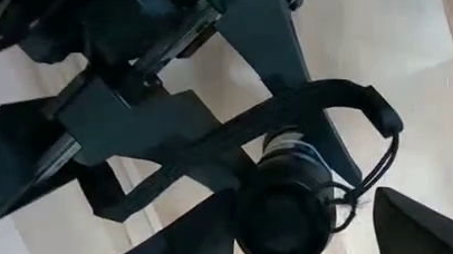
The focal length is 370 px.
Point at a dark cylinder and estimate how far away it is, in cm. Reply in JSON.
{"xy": [286, 216], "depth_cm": 9.4}
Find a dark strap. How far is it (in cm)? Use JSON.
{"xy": [276, 115], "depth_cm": 12.2}
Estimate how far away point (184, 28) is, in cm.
11.7
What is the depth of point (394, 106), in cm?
18.8
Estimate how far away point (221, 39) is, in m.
0.193
